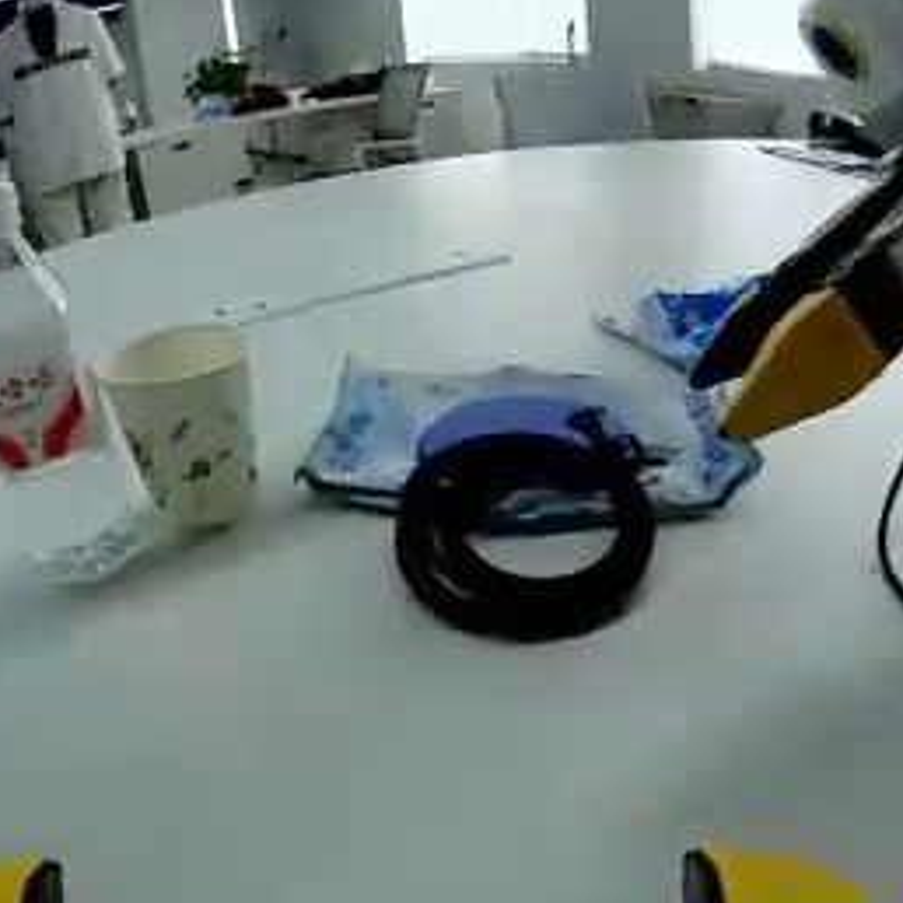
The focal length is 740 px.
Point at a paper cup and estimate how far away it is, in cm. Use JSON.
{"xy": [176, 386], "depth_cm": 28.7}
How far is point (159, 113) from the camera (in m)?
4.949
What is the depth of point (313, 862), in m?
0.202
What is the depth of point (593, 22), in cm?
275.0
